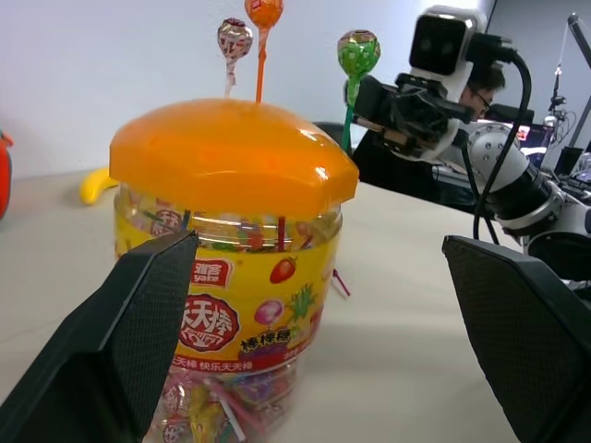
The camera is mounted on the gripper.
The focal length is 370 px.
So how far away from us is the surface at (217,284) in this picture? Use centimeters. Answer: About 17.2 cm
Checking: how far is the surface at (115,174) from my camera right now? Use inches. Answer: About 6.8 in
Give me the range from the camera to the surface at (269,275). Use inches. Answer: About 6.9 in
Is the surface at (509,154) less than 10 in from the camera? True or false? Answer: False
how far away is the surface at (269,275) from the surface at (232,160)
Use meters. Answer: About 0.058 m
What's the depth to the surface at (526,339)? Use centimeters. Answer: About 6.7 cm
